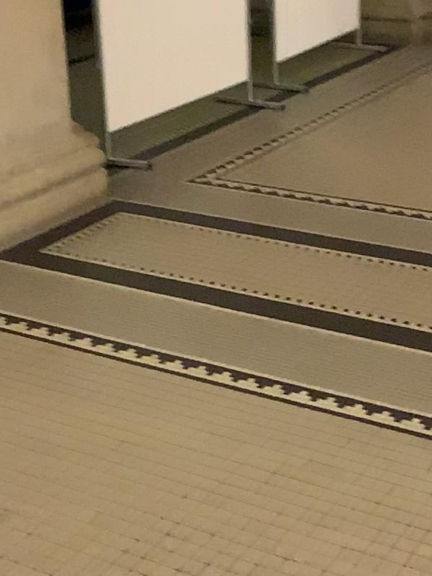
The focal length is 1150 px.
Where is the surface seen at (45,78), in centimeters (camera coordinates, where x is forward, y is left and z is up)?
(430, 64, 79)

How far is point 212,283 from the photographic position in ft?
12.5

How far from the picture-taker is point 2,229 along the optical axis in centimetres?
418

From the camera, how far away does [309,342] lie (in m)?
3.34

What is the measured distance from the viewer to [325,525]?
8.19 ft

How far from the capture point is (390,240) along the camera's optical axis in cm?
406

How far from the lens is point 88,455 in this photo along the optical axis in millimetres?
2812

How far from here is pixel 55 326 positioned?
3.52 m

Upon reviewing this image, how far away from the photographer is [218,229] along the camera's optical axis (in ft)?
14.0

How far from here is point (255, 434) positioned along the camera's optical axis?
2.88m
